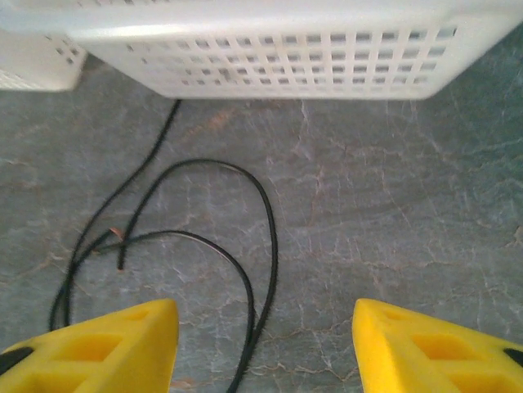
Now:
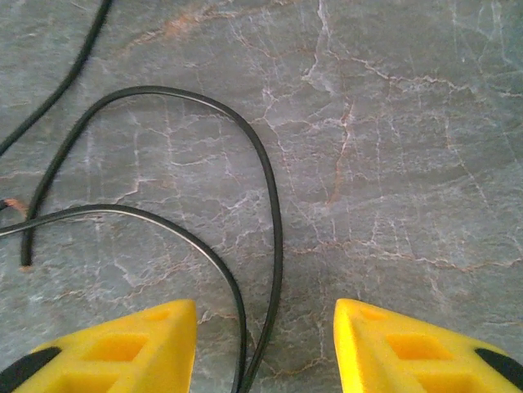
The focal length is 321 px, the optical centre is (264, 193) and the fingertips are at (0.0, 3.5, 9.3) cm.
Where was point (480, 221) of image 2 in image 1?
[405, 237]
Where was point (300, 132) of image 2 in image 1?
[289, 183]
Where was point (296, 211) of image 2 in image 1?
[286, 233]
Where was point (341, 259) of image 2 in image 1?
[314, 263]
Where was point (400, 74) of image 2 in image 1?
[352, 145]
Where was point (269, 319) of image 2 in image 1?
[267, 303]
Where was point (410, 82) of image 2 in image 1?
[359, 150]
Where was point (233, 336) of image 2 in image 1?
[245, 314]
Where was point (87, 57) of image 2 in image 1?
[160, 141]
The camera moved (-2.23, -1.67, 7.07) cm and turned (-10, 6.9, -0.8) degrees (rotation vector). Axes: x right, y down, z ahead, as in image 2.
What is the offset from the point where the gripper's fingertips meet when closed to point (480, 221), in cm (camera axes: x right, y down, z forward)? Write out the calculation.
Same point in image 1: (405, 237)
Lens distortion: small
With the camera's turn undone = (405, 237) rotated by (10, -6.9, 0.8) degrees = (360, 182)
Shift in x = 360 − 480 = -120 px
Pixels from centre = 360 − 264 = 96 px
Depth = (focal length × move right − pixels from centre × move ahead) / shift = (321 × (-2.23) − 96 × 7.07) / (-120) = (-715.83 − 678.72) / (-120) = -1394.55 / (-120) = 11.6 cm
Right of the camera = (x − centre x) × depth / focal length = (480 − 264) × 11.6 / 321 = 7.8 cm
Down from the camera = (y − centre y) × depth / focal length = (221 − 193) × 11.6 / 321 = 1.0 cm
From the fingertips = (right, down, depth) − fingertips = (7.8, 1.0, 11.6) − (0.0, 3.5, 9.3) = (7.8, -2.5, 2.3) cm
Between the fingers? no
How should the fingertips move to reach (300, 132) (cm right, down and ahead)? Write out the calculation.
Same point in image 1: (289, 183)
Lens distortion: small
With the camera's turn undone = (289, 183) rotated by (10, -6.9, 0.8) degrees = (251, 126)
Shift in x = 251 − 300 = -49 px
Pixels from centre = 251 − 264 = -13 px
Depth = (focal length × move right − pixels from centre × move ahead) / shift = (321 × (-2.23) − (-13) × 7.07) / (-49) = (-715.83 − (-91.91)) / (-49) = -623.92 / (-49) = 12.7 cm
Right of the camera = (x − centre x) × depth / focal length = (300 − 264) × 12.7 / 321 = 1.4 cm
Down from the camera = (y − centre y) × depth / focal length = (132 − 193) × 12.7 / 321 = -2.4 cm
From the fingertips = (right, down, depth) − fingertips = (1.4, -2.4, 12.7) − (0.0, 3.5, 9.3) = (1.4, -5.9, 3.4) cm
Between the fingers? no
